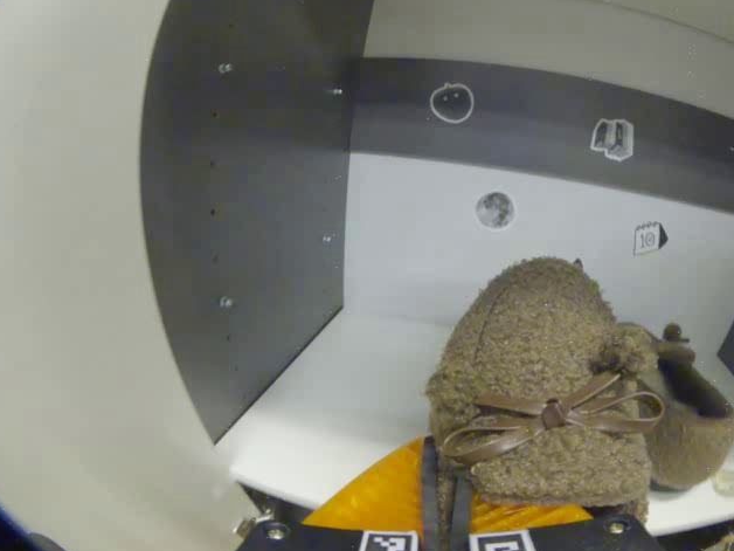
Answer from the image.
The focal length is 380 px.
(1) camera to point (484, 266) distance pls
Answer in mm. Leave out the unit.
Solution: 389
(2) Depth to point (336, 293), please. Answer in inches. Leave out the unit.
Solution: 17.2
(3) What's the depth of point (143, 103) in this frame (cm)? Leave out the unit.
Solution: 13.8
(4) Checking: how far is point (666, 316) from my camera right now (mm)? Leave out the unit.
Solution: 336
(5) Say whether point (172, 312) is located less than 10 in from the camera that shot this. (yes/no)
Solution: Yes.
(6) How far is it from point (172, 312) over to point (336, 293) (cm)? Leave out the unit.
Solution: 25.2
